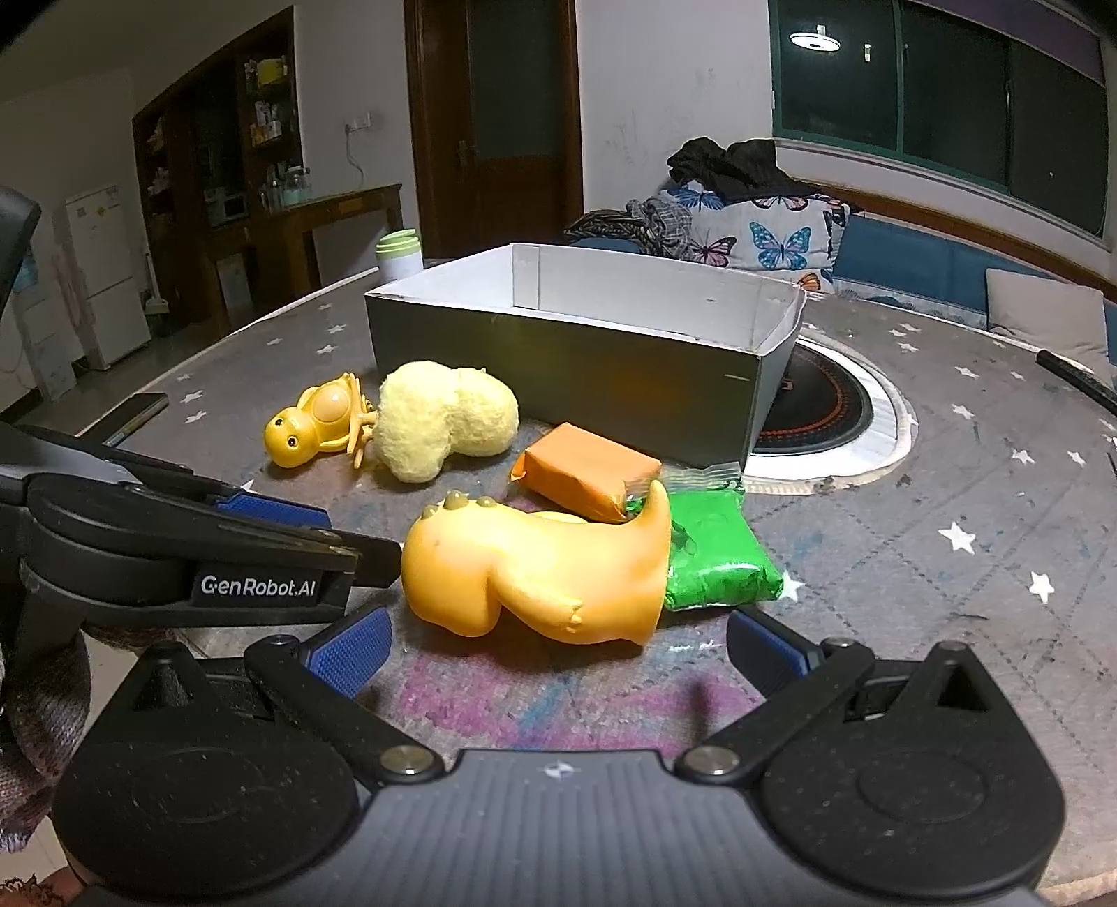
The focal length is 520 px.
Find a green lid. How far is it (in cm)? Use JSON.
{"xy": [397, 243], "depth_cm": 61.8}
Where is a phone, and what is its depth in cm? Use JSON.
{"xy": [114, 426], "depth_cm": 35.4}
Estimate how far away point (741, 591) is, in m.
0.183
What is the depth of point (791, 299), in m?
0.361
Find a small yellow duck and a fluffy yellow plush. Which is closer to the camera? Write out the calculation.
Small yellow duck: pixel (331, 417), depth ≈ 29.0 cm
Fluffy yellow plush: pixel (436, 411), depth ≈ 25.9 cm
Compare the depths: 25.9 < 29.0
Answer: fluffy yellow plush
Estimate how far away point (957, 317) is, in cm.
145.4
